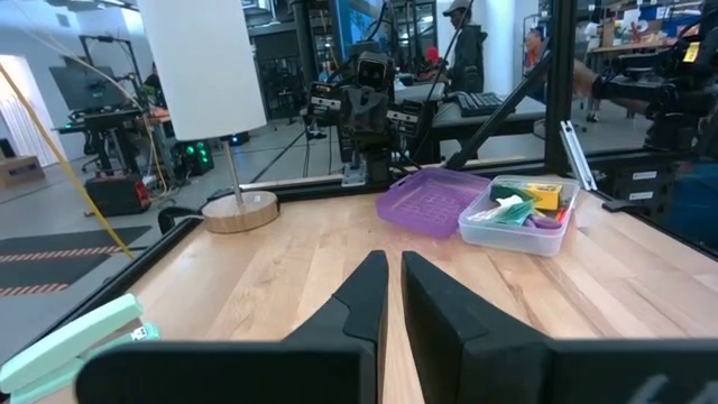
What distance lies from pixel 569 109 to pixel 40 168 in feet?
23.155

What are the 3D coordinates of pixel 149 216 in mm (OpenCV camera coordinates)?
(-2071, 104, 3524)

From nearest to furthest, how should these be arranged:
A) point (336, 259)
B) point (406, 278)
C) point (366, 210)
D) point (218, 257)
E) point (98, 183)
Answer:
1. point (406, 278)
2. point (336, 259)
3. point (218, 257)
4. point (366, 210)
5. point (98, 183)

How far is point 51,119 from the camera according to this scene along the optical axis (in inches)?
187.68

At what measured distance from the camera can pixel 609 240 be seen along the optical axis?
46.5 cm

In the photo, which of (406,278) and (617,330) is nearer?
(406,278)

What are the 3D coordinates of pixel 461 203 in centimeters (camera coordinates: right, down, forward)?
(17.0, -0.3, 62.2)

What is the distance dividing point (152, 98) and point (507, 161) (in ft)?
14.693

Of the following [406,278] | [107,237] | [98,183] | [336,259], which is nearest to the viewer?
[406,278]

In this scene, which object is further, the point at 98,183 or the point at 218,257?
the point at 98,183

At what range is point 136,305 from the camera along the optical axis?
36.4 centimetres

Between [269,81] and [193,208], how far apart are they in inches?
179.56

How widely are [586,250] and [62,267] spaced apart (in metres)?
3.352

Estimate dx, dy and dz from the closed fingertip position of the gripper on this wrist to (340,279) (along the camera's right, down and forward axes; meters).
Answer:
(-0.037, 0.074, 0.345)

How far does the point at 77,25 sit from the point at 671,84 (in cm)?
600.7

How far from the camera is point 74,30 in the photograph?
4.580 m

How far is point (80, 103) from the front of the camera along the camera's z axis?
363.9cm

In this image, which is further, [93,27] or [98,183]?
[93,27]

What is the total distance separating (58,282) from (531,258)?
3058mm

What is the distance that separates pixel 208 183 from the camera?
445.2 centimetres

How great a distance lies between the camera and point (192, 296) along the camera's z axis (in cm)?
46.0

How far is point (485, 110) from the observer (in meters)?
1.114

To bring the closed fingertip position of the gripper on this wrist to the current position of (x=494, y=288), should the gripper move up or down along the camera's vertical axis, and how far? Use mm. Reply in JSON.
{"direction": "down", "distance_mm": 73}

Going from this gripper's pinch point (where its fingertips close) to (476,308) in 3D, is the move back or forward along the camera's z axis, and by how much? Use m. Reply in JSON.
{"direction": "back", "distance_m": 0.040}

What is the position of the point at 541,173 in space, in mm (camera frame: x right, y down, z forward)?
(368, -66, 743)

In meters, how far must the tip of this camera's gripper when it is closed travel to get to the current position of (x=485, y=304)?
0.041

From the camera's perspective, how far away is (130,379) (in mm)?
37
